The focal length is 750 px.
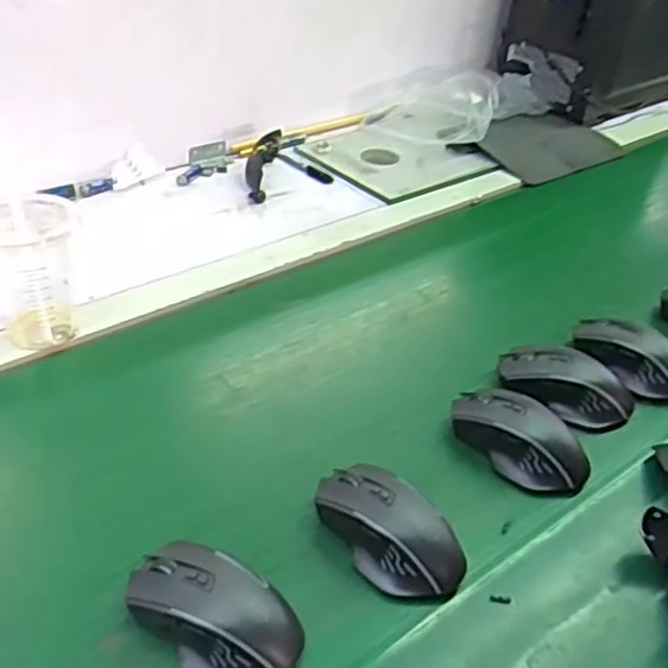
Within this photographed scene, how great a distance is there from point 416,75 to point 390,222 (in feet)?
1.413

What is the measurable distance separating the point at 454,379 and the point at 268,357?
0.174 meters

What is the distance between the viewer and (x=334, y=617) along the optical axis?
494 millimetres

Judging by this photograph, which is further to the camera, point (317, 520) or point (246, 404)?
point (246, 404)

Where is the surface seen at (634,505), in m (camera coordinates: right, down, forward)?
(0.233, 0.133, 0.603)

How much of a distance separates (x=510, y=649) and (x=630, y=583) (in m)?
0.110

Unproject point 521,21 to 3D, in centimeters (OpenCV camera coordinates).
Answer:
(30.5, -51.1, 123.3)

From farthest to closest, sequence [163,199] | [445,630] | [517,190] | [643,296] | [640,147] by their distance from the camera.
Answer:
[640,147] → [517,190] → [163,199] → [643,296] → [445,630]

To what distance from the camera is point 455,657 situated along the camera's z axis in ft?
1.574

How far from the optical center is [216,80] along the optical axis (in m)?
0.991

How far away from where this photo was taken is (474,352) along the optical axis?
0.754m

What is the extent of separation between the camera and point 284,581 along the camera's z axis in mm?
527

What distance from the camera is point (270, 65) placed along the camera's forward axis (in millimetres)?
1042

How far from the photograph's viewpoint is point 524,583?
529 mm

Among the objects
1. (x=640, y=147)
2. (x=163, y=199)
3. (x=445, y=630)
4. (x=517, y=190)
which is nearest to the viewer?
(x=445, y=630)

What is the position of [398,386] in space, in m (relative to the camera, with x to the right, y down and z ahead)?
(0.059, 0.048, 0.690)

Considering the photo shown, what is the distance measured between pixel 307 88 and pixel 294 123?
5.3cm

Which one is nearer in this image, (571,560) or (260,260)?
(571,560)

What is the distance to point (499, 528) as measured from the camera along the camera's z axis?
1.888 feet

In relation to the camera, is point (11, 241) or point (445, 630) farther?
point (11, 241)

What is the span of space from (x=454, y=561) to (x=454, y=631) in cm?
5.2

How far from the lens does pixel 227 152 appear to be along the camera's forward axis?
105.5 cm

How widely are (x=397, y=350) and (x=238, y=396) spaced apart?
17.1 cm
